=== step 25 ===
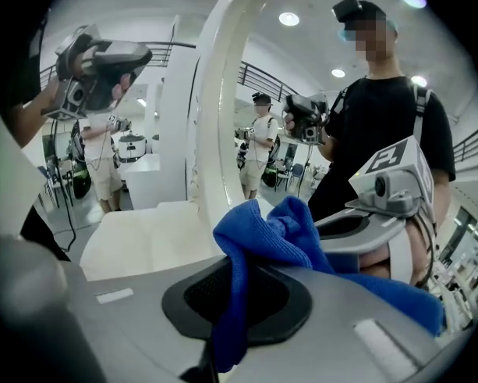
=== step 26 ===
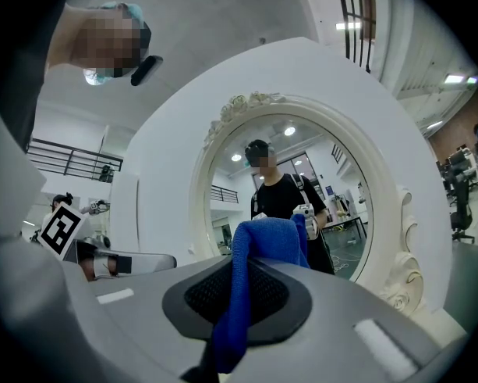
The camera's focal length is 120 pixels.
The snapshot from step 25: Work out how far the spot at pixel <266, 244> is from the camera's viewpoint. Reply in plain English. 84 mm.
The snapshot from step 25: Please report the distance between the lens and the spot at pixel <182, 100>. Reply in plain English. The depth is 835 mm.
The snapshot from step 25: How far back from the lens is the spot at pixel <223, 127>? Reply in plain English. 200 mm from the camera.
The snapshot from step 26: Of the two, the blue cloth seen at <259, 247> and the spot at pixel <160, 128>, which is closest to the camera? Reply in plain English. The nearer one is the blue cloth seen at <259, 247>.
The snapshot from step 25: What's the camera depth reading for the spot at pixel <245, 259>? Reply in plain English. 90 mm or so.
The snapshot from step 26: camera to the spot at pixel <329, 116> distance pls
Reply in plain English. Depth: 201 mm.
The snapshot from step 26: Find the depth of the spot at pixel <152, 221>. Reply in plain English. The spot at pixel <152, 221> sits about 666 mm away.
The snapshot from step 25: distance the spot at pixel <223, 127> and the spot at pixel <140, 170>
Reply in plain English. Roughly 1156 mm in a straight line.
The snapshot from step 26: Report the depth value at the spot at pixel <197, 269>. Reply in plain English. About 70 mm.
